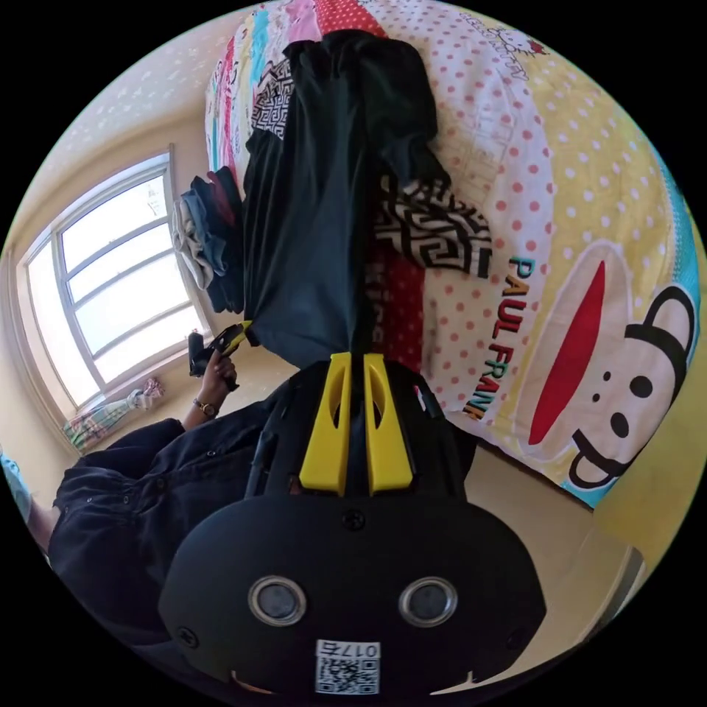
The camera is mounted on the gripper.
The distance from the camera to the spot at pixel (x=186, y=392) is 133.3 cm.
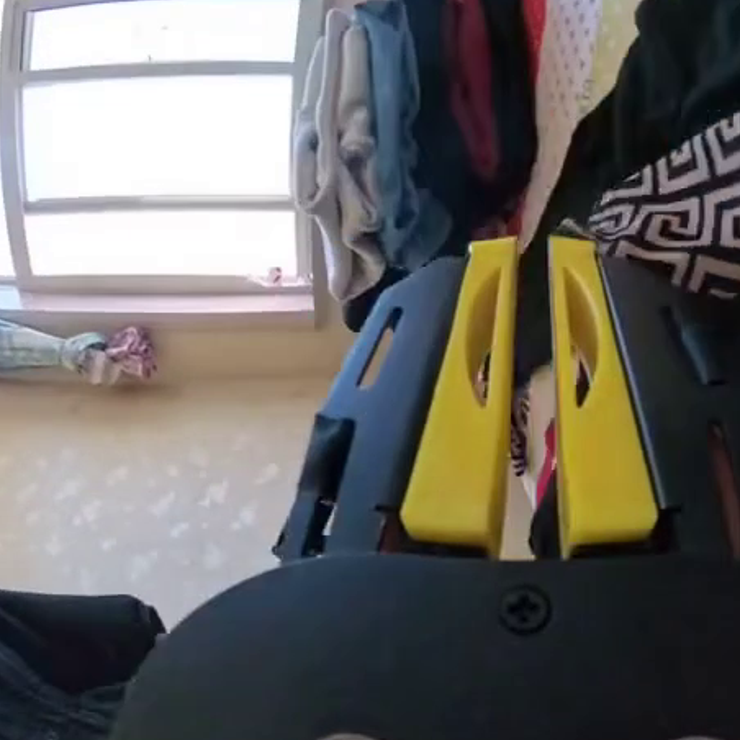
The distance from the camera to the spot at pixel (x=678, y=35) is 15.1 cm.
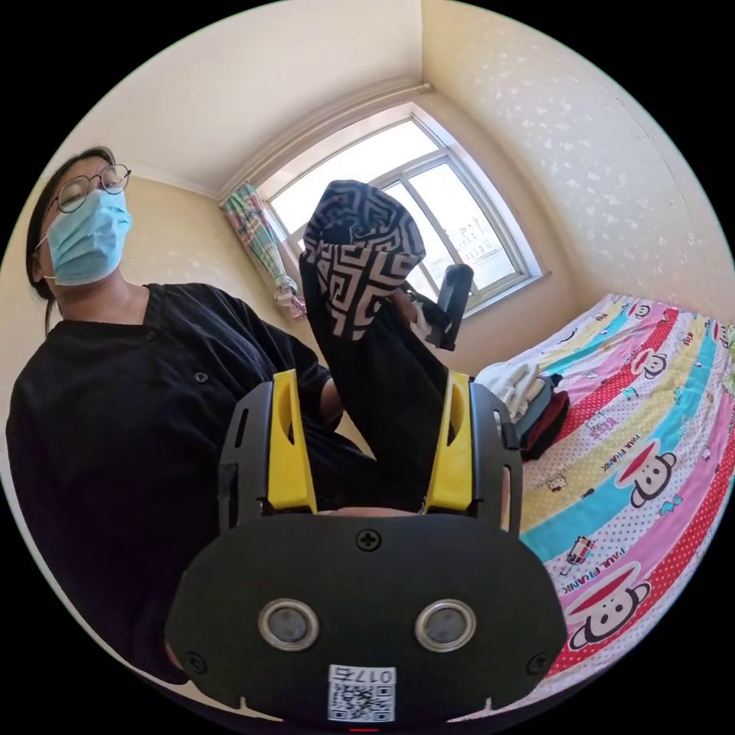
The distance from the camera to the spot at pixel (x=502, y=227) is 116.4 cm.
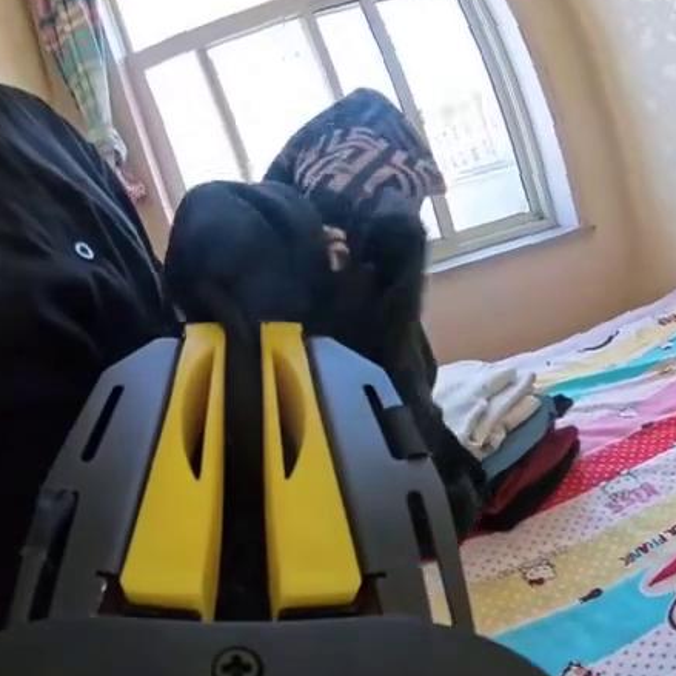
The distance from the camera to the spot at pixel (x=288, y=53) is 152.6 cm.
